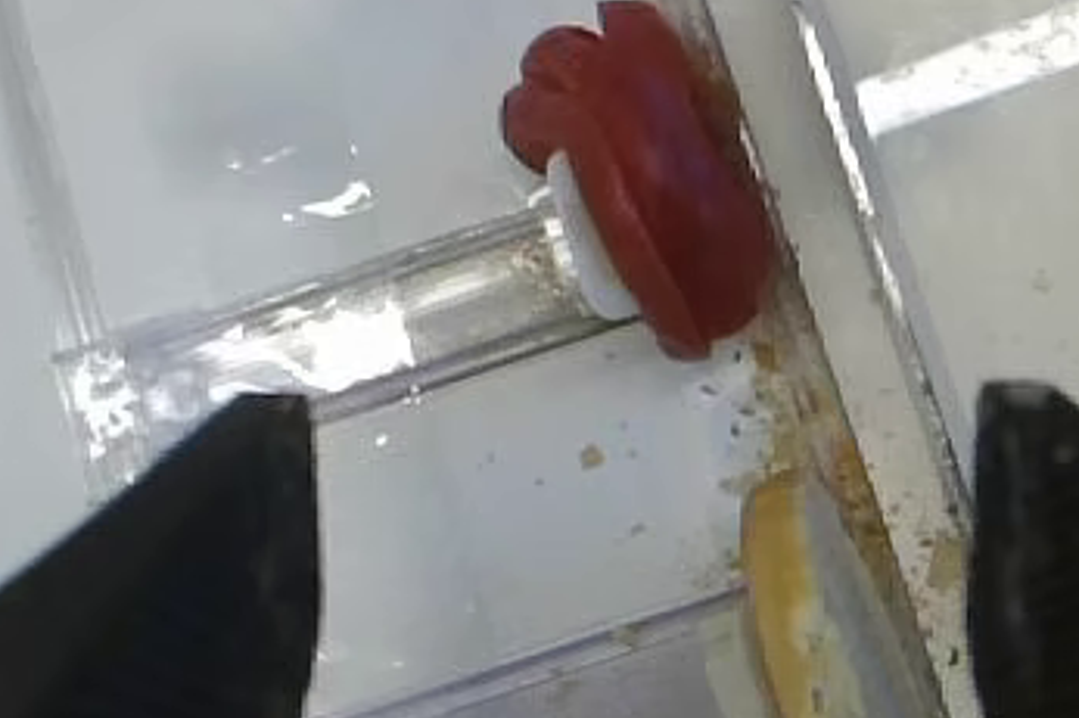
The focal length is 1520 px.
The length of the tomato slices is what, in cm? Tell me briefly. Roughly 8.0 cm at its longest.
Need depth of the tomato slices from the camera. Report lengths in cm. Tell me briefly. Somewhere near 32.6 cm.
